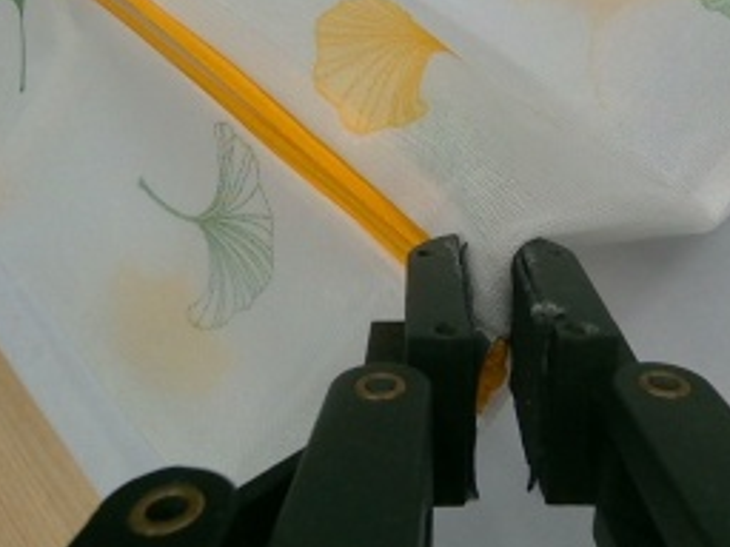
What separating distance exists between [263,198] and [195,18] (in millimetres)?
55

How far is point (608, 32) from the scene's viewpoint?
16.0 cm

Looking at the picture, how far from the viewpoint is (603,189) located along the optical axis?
119mm

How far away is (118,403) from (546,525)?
0.12m

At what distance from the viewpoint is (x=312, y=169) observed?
0.16 meters

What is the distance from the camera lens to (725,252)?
5.31 inches

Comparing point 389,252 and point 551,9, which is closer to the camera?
point 389,252

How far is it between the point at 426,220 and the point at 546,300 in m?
0.05

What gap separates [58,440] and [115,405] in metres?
0.04

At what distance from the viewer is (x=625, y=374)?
69 millimetres

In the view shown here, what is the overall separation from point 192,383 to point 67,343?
0.05 meters

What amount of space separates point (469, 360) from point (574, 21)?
0.13 m

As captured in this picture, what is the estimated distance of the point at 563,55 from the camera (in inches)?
6.40

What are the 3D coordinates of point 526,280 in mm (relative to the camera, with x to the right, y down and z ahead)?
(24, 1, 91)

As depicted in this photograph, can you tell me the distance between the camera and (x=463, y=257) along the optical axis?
0.11m

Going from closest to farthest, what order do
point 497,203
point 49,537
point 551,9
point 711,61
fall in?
point 497,203 → point 711,61 → point 551,9 → point 49,537

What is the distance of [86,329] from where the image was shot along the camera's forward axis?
0.20 m

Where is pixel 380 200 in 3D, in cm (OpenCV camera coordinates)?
(0.4, -1.6, 13.8)

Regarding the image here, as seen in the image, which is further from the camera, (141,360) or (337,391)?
(141,360)

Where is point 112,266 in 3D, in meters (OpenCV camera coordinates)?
(-0.075, -0.002, 0.199)

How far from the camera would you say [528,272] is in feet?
0.30

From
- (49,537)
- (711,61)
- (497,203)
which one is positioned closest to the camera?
(497,203)

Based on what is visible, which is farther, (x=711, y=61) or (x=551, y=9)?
(x=551, y=9)
